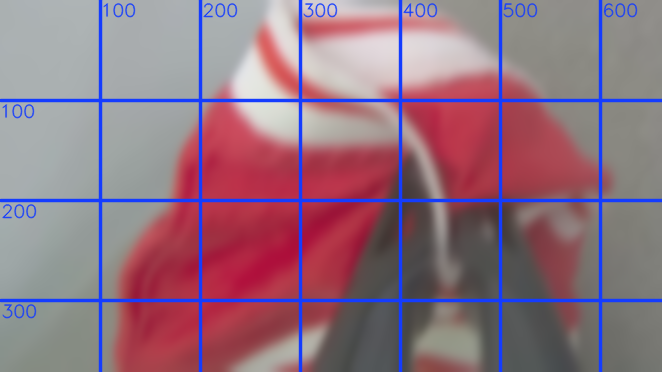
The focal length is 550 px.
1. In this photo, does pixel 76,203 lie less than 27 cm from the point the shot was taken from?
No
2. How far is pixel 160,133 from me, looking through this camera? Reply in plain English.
Roughly 55.1 cm.
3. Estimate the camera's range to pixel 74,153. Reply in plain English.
51.6 cm from the camera.
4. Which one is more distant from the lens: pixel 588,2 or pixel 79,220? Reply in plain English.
That would be pixel 79,220.
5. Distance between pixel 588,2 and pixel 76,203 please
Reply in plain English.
Roughly 46.6 cm in a straight line.
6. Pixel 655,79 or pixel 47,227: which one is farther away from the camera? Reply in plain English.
Pixel 47,227 is deeper.
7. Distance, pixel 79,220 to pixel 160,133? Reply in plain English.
It's about 10.5 cm.
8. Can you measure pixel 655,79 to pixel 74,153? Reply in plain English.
Looks like 46.1 cm.
